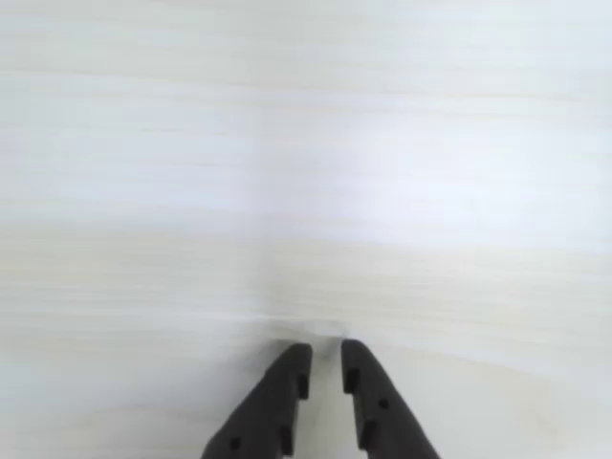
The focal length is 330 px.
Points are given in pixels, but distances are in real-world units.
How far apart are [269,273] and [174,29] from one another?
97mm

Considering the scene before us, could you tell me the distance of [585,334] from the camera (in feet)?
0.39

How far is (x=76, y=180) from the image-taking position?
0.410ft

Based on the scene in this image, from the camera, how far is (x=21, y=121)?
125 millimetres

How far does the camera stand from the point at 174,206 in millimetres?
124

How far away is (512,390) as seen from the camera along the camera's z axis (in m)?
0.12

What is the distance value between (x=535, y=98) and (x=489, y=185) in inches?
1.41

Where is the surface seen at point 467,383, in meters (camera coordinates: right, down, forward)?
(0.069, 0.049, 0.122)

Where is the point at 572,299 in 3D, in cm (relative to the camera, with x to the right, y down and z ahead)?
(10.7, 1.8, 12.0)

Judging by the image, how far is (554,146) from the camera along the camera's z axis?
0.392ft

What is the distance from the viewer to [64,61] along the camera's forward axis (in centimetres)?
12.4

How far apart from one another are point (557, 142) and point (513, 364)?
0.270 ft

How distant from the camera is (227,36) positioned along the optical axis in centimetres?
12.2

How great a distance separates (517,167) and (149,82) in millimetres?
138

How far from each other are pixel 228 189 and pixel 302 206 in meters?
0.03

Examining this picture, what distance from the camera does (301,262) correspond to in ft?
0.41

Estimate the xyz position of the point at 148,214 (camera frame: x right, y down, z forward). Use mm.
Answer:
(-49, -14, 125)
